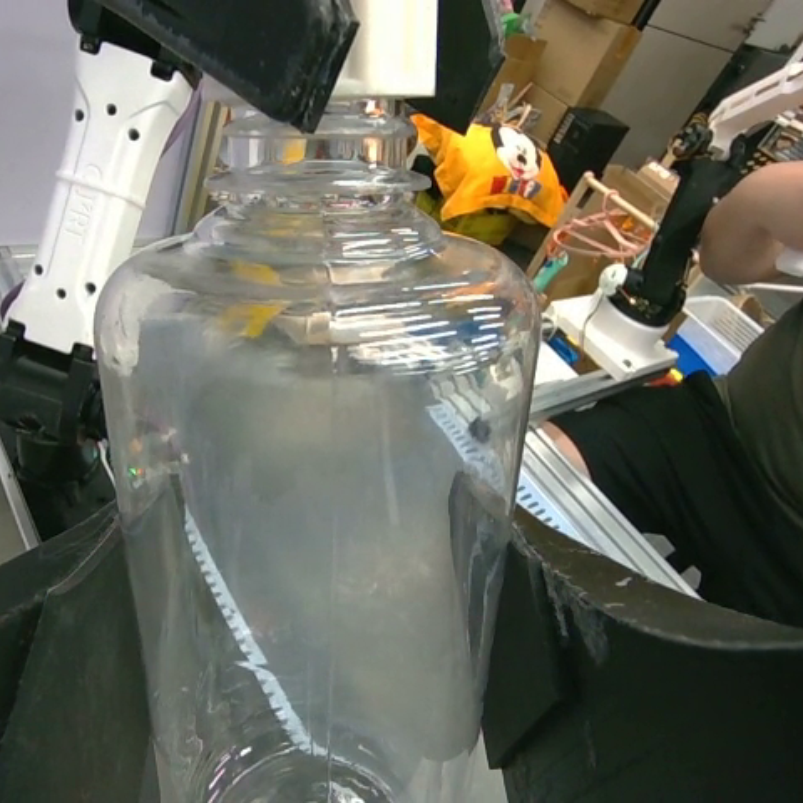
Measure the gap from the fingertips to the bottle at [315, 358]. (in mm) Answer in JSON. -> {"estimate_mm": 80}
